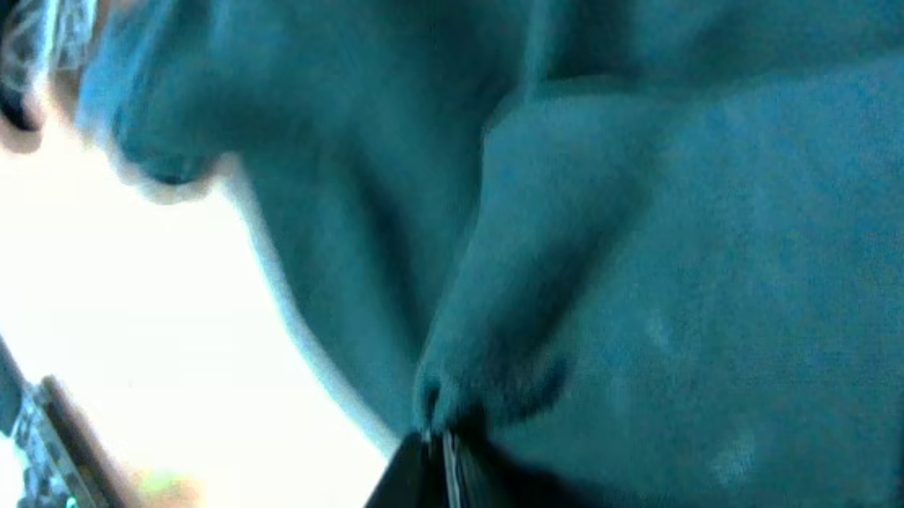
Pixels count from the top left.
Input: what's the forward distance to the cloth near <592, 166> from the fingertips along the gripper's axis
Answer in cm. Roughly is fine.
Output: About 5 cm.
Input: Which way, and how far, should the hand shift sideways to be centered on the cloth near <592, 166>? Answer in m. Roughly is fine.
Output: That's 0.04 m to the right.
